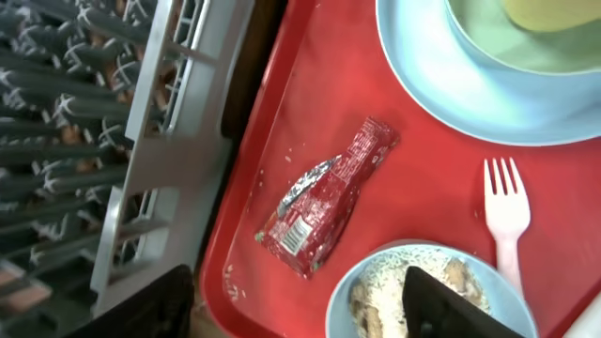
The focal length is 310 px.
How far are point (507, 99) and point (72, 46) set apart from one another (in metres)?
0.338

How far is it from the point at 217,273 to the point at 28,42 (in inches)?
10.57

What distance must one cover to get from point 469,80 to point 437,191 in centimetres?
7.8

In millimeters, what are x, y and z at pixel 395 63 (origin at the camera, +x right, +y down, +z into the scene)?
(65, -69, 202)

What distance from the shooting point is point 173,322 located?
81mm

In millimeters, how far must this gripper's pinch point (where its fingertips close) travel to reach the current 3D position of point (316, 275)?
159

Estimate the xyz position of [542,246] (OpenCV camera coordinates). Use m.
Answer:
(0.164, 0.053, 0.202)

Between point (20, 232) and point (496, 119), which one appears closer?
point (496, 119)

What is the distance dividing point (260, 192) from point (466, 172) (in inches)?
6.06

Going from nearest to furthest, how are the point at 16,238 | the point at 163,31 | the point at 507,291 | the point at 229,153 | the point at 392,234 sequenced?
the point at 163,31
the point at 507,291
the point at 392,234
the point at 229,153
the point at 16,238

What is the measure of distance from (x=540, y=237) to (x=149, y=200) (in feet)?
0.851

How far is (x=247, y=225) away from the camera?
0.840 feet

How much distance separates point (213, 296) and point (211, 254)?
3.9 cm

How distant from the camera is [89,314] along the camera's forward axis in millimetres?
182

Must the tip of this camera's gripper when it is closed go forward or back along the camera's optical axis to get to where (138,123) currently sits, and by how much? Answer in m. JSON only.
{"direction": "forward", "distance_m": 0.063}

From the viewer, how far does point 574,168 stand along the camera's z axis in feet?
0.637

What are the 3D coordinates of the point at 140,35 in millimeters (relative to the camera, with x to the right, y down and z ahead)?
(-106, -89, 203)

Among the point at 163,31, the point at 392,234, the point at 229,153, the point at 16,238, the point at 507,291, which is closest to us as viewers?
the point at 163,31

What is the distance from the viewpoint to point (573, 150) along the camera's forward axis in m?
0.194

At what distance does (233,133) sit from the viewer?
243 mm

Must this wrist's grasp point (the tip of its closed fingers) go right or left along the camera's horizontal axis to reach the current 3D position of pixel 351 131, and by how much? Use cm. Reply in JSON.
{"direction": "right", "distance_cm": 4.0}

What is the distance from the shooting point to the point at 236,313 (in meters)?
0.265

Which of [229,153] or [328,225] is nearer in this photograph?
[328,225]

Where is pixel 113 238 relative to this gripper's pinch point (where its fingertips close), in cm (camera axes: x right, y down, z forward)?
(-10.4, 0.5, 7.6)

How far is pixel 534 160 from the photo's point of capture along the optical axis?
0.654ft

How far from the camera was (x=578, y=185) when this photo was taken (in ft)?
0.637

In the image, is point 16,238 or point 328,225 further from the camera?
point 16,238
